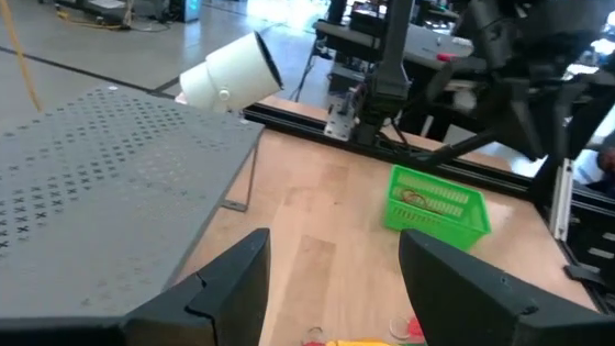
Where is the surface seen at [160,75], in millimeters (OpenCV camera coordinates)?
(-1260, -838, 3044)

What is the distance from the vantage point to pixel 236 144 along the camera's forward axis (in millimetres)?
388

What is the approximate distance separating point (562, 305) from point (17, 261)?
27.2 centimetres

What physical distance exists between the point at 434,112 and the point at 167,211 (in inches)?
34.12

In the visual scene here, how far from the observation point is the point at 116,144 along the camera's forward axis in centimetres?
34.1

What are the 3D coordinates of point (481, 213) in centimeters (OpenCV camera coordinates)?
(26.6, 6.2, 54.4)

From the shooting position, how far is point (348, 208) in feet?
1.862

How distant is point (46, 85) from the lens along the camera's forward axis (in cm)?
247.8

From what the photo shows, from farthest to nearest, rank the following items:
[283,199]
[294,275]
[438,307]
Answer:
[283,199] → [294,275] → [438,307]

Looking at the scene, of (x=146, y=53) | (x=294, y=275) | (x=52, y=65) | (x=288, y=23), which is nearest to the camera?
(x=294, y=275)

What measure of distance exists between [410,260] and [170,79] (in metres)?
3.237

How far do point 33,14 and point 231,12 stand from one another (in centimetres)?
243.7

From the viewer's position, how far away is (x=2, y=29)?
124.48 inches

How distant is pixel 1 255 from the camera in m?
0.216

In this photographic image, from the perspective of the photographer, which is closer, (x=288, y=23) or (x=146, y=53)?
(x=146, y=53)

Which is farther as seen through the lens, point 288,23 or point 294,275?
point 288,23

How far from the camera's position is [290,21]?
508.3 cm

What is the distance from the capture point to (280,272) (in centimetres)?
42.8

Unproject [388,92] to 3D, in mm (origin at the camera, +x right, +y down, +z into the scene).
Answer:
(149, -147, 660)

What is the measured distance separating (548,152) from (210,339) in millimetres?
376

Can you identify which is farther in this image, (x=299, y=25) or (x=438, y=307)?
(x=299, y=25)

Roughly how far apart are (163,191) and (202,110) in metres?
0.171

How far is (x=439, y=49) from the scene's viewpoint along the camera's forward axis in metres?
1.069
